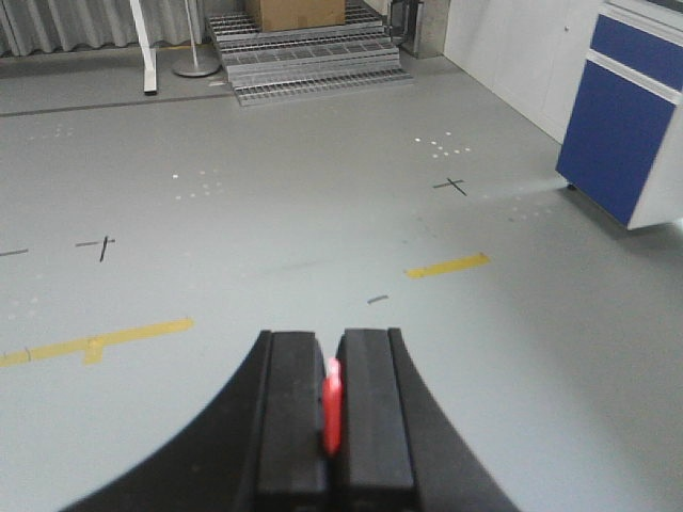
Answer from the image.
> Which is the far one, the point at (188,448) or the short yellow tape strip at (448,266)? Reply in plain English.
Probably the short yellow tape strip at (448,266).
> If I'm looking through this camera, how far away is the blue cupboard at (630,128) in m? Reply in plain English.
1.59 m or so.
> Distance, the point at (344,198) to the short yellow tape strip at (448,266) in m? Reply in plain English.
I get 0.50 m.
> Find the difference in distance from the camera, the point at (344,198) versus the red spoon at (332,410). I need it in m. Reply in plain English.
The point at (344,198) is farther by 1.85 m.
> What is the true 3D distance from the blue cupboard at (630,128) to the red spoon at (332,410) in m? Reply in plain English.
I'd say 1.77 m.
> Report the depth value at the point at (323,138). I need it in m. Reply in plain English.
2.35 m, roughly.
